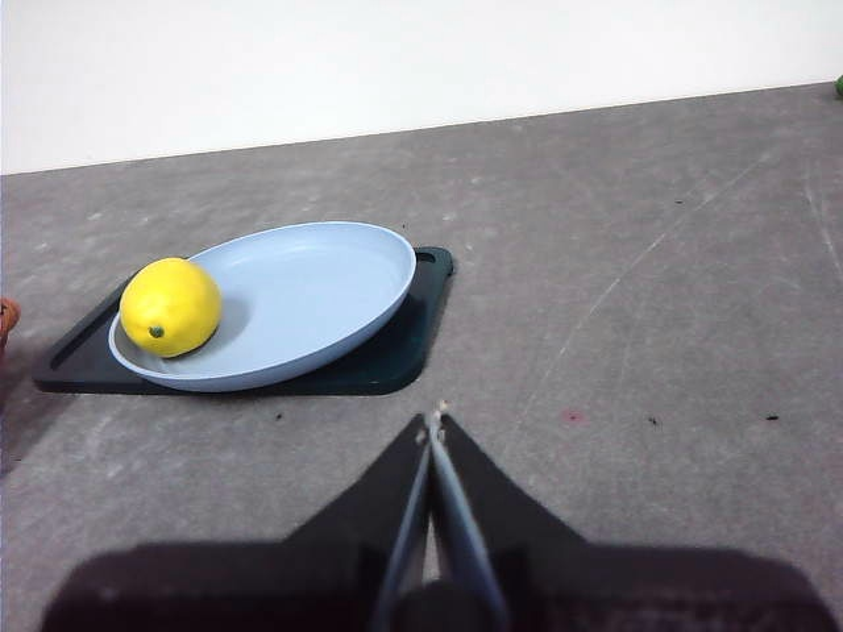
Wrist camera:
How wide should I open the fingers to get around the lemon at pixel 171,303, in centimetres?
Looks like 6.0 centimetres.

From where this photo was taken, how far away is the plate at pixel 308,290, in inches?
The camera is 16.6 inches from the plate at pixel 308,290.

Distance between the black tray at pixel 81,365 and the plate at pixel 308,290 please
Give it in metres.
Roughly 0.157 metres.

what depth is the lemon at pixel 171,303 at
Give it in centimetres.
The lemon at pixel 171,303 sits about 35.0 centimetres away.

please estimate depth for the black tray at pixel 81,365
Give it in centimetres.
The camera is 39.8 centimetres from the black tray at pixel 81,365.

